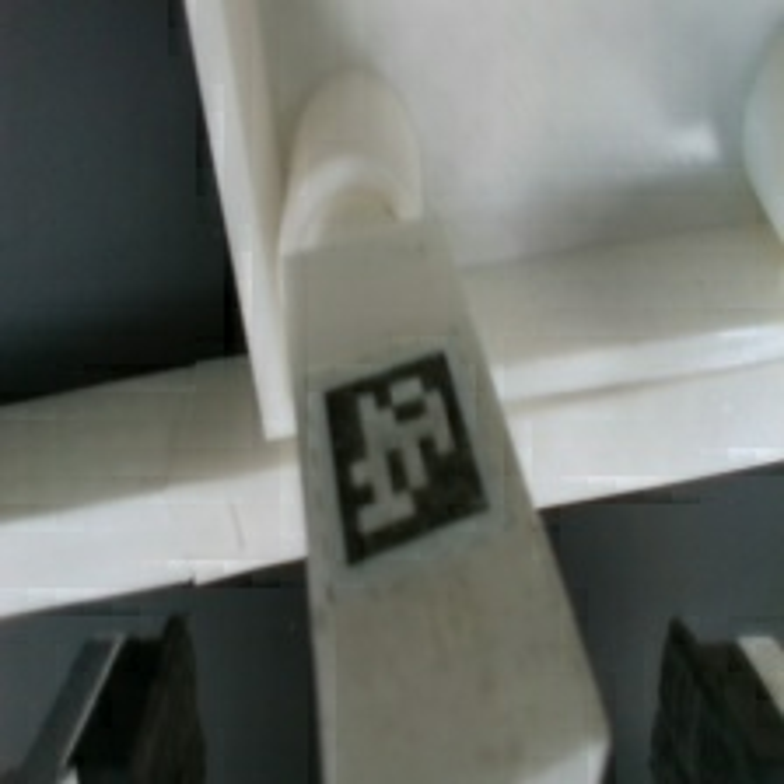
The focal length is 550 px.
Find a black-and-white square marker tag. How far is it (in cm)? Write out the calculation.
Position in the image: (404, 460)
Opposite edges: (338, 474), (465, 437)
Size in the image = √((465 − 338)² + (474 − 437)²) = 132 px
Real size ≈ 1.9 cm
Depth = focal length × real size / size in the image = 550 × 1.9 / 132 = 7.9 cm
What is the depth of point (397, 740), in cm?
6.3
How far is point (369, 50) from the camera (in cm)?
13.5
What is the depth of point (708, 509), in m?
0.20
